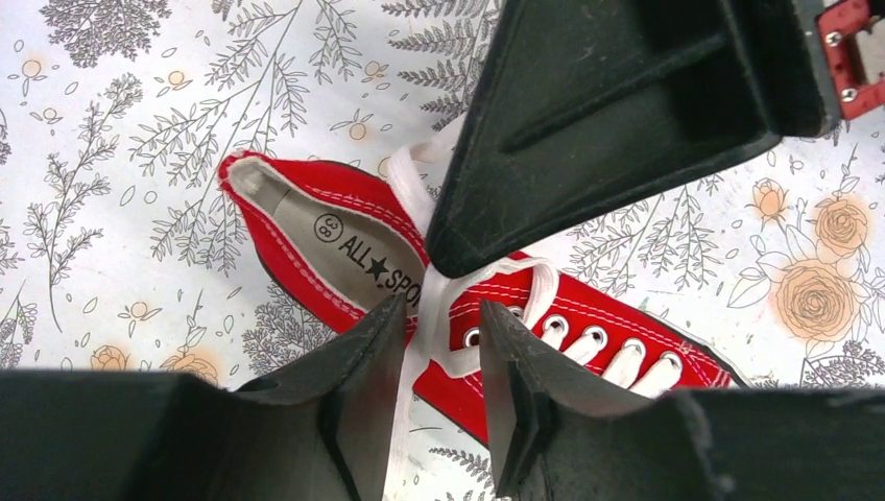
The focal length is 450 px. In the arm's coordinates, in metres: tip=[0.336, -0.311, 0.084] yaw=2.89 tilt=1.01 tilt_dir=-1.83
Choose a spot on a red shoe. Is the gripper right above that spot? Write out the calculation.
Red shoe: pixel (339, 242)
Where the gripper would land: (438, 311)
Offset right in the picture ≈ -0.035 m
Offset up in the picture ≈ 0.025 m
Picture right, in the arm's axes = (cos(yaw), sin(yaw)) = (cos(2.89), sin(2.89)) = (-0.969, 0.249)
Picture up, in the arm's axes = (-sin(yaw), cos(yaw)) = (-0.249, -0.969)
Move = offset right · picture right + offset up · picture up = -0.035 · (-0.969, 0.249) + 0.025 · (-0.249, -0.969) = (0.028, -0.033) m
Goal = tip + move = (0.336, -0.311) + (0.028, -0.033) = (0.364, -0.344) m
Length of the move = √(0.028² + (-0.033)²) = 0.043 m
Lined up (within 0.02 m)? 0.043 ≥ 0.02, so no
